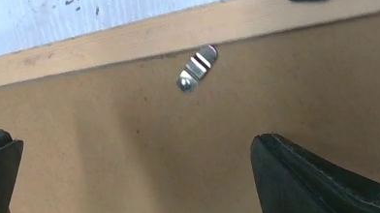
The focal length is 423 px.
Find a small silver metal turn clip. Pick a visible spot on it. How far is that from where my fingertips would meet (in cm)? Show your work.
Where the fingertips would meet: at (132, 142), depth ≈ 14.9 cm
Small silver metal turn clip: at (196, 70), depth ≈ 16.8 cm
Ahead = object depth − fingertip depth = 16.8 − 14.9 = 1.9 cm
Right of the fingertips ≈ 2.5 cm
Down from the fingertips ≈ -2.6 cm
Total distance = √(ahead² + right² + down²) = √(1.9² + 2.5² + (-2.6)²) = 4.1 cm
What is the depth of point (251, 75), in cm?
16.0
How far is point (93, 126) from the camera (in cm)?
20.2
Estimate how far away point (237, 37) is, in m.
0.156
